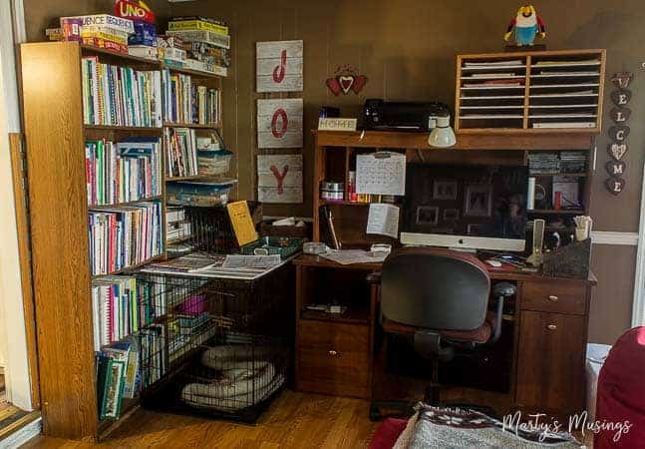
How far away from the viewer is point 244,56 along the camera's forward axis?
12.0 ft

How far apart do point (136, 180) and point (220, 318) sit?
3.77 feet

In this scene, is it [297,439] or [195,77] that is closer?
[297,439]

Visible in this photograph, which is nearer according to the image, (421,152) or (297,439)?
(297,439)

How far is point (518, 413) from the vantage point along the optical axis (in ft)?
7.95

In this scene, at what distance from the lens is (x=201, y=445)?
2635mm

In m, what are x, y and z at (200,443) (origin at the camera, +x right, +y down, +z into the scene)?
(-0.56, 1.00, 2.65)

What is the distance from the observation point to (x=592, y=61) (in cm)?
280

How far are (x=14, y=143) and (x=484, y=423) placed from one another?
7.16 feet

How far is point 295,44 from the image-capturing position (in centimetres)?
355

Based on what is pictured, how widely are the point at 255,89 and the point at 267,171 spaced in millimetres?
522

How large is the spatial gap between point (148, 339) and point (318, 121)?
156cm

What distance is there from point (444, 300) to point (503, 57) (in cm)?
132

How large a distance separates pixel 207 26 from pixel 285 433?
7.46 feet

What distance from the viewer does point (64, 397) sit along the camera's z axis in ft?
8.62

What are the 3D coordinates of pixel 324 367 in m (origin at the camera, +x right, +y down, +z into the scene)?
(0.01, 0.77, 3.12)

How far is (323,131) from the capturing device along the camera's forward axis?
3.23 meters

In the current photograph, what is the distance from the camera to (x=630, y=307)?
3236 mm

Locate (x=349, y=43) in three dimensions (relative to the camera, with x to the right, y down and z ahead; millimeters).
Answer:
(161, -1079, 3459)

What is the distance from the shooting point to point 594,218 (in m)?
3.22

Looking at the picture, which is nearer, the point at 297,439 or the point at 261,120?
the point at 297,439
